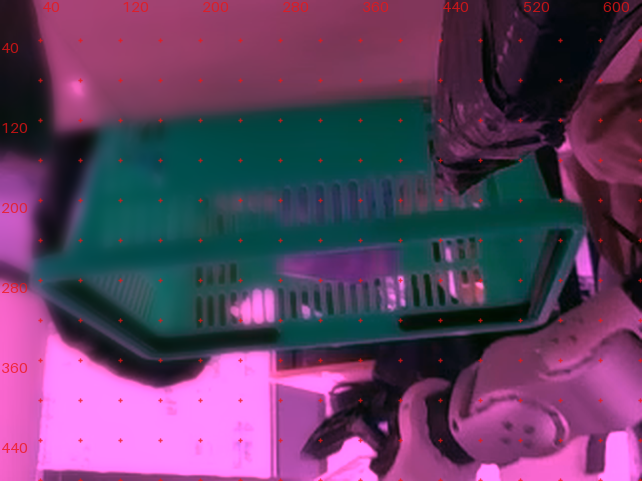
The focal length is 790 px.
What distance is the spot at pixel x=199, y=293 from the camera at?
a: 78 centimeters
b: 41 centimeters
a

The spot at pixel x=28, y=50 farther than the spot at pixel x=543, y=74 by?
3 centimeters

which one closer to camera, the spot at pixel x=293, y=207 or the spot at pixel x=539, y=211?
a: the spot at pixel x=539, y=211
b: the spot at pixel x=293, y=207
a

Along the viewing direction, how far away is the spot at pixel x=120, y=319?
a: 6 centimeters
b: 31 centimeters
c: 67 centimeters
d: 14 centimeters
c

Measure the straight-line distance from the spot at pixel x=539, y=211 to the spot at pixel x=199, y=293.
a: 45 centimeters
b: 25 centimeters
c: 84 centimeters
a

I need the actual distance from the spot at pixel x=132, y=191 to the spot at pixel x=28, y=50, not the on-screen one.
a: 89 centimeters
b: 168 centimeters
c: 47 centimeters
c

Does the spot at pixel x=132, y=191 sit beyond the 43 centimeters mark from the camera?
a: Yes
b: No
a

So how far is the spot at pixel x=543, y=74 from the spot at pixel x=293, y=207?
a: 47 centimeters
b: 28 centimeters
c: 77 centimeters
a

